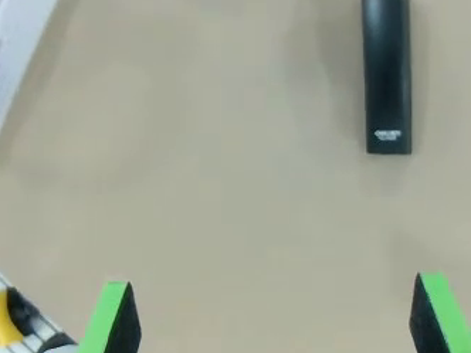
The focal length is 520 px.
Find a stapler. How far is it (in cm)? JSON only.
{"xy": [386, 67], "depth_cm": 32.4}
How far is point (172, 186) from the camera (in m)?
0.416
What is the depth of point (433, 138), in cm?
36.0
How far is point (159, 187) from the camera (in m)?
0.419
